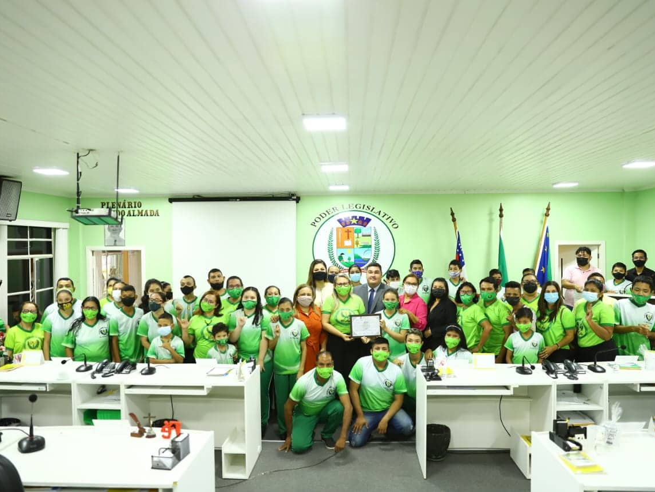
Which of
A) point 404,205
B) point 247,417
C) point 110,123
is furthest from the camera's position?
point 404,205

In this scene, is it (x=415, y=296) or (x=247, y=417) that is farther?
(x=415, y=296)

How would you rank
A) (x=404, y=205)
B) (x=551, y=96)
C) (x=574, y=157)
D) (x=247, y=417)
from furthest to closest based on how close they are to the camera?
(x=404, y=205)
(x=574, y=157)
(x=247, y=417)
(x=551, y=96)

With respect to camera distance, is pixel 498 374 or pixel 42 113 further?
pixel 498 374

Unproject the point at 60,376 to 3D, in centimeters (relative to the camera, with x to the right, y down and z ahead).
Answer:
(-241, 118, 383)

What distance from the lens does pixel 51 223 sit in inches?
304

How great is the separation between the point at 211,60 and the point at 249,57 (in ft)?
0.64

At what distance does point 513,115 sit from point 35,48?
9.43 feet

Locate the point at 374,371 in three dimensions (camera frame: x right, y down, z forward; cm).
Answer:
(49, 129, 434)

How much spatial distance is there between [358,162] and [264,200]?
12.4 feet

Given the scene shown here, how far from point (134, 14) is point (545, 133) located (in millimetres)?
3247

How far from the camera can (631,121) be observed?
10.5 feet

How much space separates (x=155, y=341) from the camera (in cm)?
443

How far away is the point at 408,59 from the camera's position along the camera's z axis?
2056 millimetres

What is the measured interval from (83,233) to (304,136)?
23.3 ft

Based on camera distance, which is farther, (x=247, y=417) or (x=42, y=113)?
(x=247, y=417)

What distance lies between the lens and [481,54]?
201 centimetres

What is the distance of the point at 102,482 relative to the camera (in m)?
2.38

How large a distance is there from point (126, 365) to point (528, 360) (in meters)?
3.96

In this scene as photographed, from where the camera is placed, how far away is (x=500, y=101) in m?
2.70

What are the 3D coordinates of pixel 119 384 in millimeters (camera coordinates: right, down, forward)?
(-1895, 1259, 3854)

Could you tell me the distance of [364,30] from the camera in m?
1.75

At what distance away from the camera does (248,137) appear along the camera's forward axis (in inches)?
142
